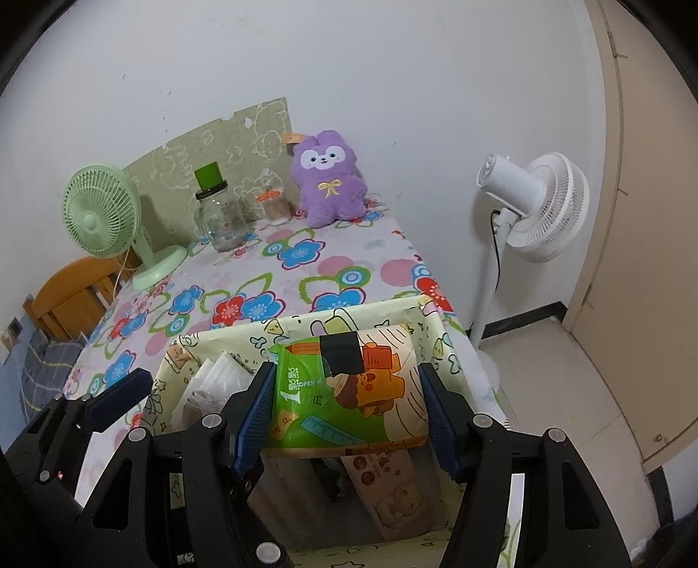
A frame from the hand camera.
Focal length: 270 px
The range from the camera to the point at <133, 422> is 22.7 cm.
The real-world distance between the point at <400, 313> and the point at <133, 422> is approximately 33.4 cm.
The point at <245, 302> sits 36.8 cm from the camera.
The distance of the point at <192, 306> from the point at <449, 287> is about 74.6 cm.
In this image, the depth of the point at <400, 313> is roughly 16.9 cm.
